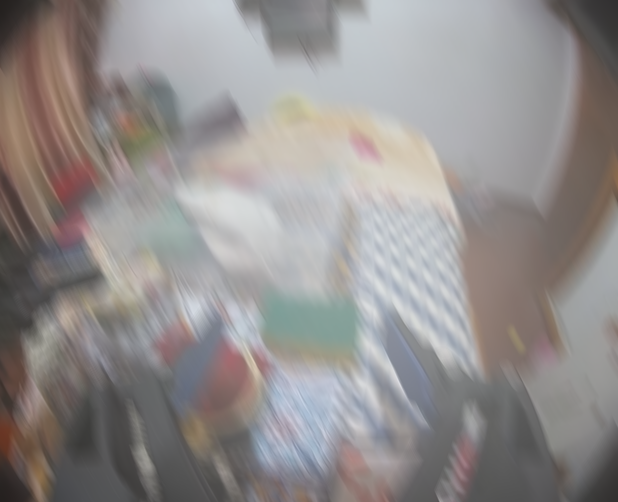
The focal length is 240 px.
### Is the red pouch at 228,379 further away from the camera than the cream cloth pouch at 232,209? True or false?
false

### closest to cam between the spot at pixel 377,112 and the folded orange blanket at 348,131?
the folded orange blanket at 348,131

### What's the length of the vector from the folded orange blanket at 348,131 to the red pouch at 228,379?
~74.7 cm

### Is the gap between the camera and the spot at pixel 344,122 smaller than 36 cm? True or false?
false

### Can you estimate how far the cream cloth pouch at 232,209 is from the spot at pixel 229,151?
~12.8 cm

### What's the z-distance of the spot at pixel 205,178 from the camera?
~30.1 cm

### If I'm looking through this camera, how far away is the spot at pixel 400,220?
~24.3 cm

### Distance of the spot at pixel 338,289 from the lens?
~19.2 cm

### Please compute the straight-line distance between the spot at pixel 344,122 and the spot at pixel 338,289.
~68.1 cm

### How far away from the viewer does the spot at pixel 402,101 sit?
~116.2 cm

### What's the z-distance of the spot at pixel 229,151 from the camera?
~26.7 cm

